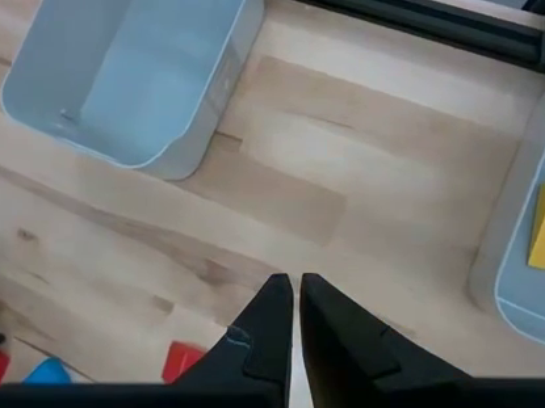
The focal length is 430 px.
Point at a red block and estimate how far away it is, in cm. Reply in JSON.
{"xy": [183, 354], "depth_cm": 33.6}
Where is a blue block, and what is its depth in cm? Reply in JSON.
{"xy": [49, 369], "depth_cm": 34.4}
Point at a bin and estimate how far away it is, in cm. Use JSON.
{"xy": [128, 63], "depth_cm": 37.7}
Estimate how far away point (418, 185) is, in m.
0.322
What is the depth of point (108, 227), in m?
0.364
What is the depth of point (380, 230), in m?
0.323
